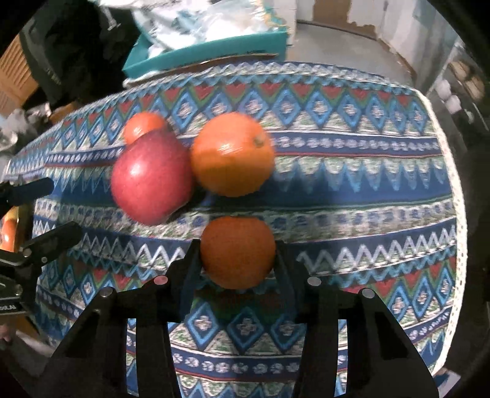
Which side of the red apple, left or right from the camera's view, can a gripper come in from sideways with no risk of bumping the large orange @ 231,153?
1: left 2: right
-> 1
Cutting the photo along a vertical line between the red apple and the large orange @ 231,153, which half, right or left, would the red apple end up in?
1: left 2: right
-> 1
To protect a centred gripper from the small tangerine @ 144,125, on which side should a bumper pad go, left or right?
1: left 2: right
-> 1
